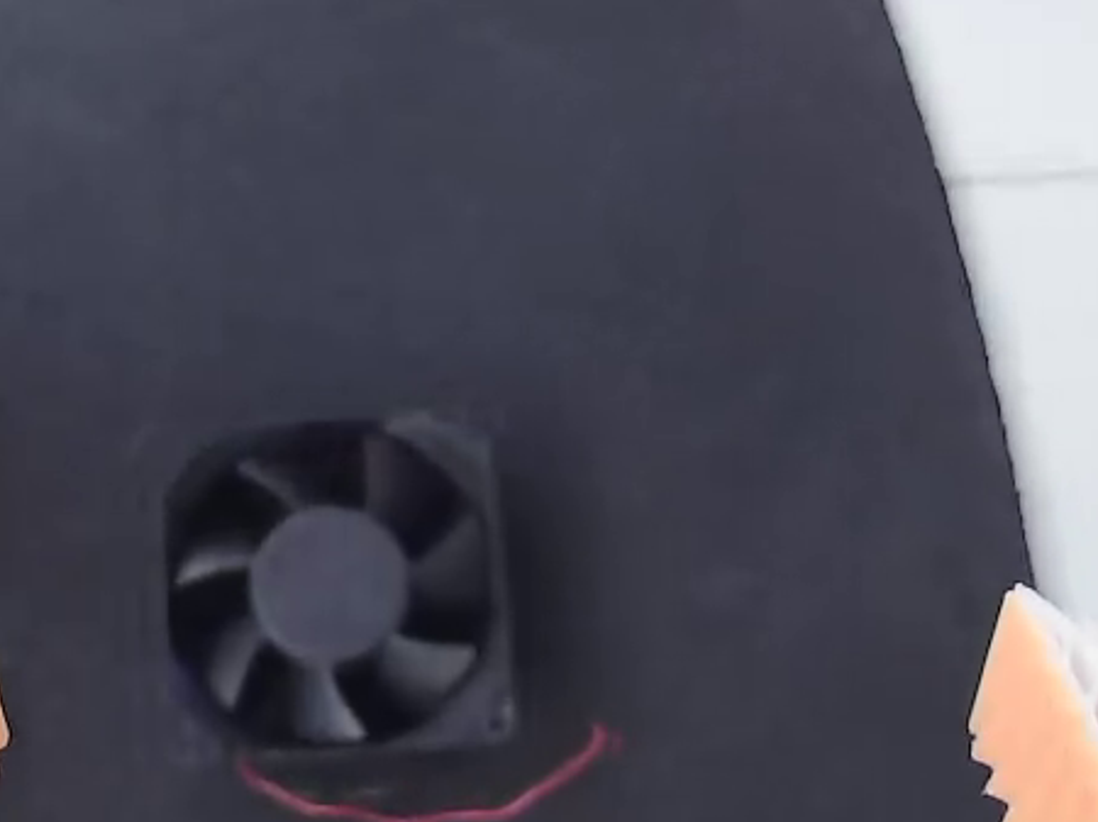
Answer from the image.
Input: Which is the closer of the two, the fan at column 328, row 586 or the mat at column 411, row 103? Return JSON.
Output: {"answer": "fan"}
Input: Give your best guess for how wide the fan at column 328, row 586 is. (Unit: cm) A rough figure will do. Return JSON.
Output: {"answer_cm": 9}
